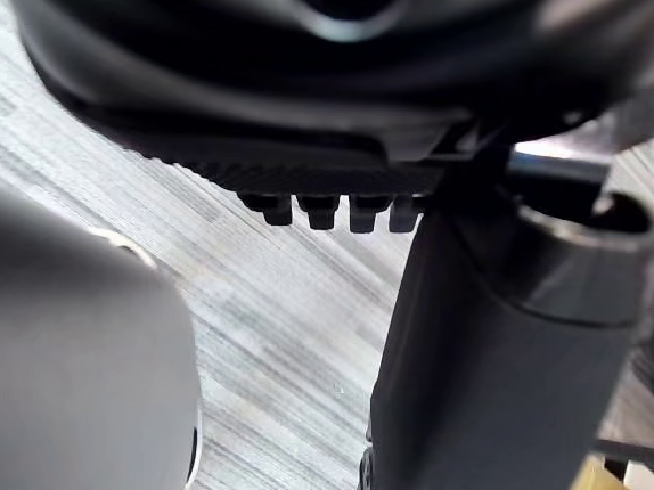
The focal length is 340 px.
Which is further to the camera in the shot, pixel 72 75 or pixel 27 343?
pixel 27 343

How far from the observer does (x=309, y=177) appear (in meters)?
0.067

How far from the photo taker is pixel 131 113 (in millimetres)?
52

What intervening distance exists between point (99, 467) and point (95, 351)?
0.048 meters

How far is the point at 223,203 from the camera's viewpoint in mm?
622

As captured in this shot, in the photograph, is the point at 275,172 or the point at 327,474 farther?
the point at 327,474

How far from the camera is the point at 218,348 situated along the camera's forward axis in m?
0.562

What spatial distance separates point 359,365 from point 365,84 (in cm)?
63.4

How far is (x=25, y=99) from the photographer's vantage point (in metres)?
0.565

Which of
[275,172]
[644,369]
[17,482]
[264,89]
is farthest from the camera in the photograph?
[644,369]

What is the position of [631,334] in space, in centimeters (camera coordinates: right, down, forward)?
(3.9, 1.1, 4.0)

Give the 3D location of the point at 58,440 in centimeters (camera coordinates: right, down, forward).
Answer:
(-9.7, 7.1, 12.3)

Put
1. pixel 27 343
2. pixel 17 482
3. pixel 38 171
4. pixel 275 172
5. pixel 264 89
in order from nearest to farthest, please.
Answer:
pixel 264 89
pixel 275 172
pixel 17 482
pixel 27 343
pixel 38 171

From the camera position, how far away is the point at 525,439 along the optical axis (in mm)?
42

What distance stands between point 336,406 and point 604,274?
24.66 inches

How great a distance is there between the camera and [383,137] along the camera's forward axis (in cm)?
5.0

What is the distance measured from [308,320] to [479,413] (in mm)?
587

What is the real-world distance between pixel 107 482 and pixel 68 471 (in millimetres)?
23

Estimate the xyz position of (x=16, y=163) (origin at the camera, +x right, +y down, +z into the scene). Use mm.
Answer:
(-458, -119, 538)

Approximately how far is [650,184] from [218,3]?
1.484 metres

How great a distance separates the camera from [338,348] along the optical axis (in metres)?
0.620

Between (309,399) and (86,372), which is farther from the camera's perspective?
(309,399)

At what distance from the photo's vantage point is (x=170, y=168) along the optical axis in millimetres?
606
